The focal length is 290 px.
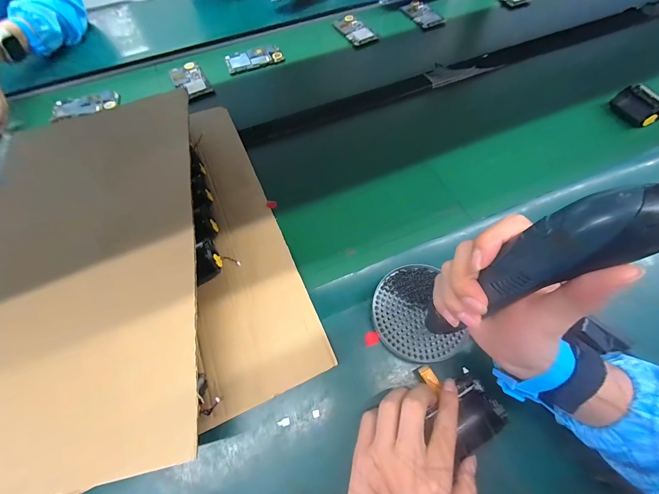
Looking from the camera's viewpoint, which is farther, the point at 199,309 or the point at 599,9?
the point at 599,9

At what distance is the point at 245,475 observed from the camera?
11.75 inches

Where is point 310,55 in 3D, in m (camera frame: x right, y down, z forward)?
(-0.042, -0.425, 0.641)

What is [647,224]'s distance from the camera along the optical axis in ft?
0.445

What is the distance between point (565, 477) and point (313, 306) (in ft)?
1.028

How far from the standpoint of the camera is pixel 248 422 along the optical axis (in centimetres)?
31.6

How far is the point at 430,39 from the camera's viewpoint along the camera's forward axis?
71.6 cm

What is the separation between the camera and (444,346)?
0.335m

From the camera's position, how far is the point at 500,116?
1.848 ft

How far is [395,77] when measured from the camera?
2.420 feet

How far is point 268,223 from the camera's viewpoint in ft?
1.433

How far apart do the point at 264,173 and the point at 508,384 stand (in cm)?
42.8

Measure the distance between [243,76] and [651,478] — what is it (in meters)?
0.796

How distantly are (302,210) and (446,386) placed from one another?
0.303 m

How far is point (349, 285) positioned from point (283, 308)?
0.296 ft

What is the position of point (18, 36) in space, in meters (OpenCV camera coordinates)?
(-0.619, -0.419, 0.577)

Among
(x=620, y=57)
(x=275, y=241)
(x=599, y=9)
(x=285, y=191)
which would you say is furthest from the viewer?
(x=599, y=9)

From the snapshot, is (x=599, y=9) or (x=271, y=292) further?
(x=599, y=9)

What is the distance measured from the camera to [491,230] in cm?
19.8

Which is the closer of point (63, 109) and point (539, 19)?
point (63, 109)

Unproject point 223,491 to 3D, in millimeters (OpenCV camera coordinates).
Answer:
(-108, 249, 296)

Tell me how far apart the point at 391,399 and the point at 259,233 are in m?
0.277

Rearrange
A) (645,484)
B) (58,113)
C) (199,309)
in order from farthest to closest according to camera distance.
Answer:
1. (58,113)
2. (199,309)
3. (645,484)
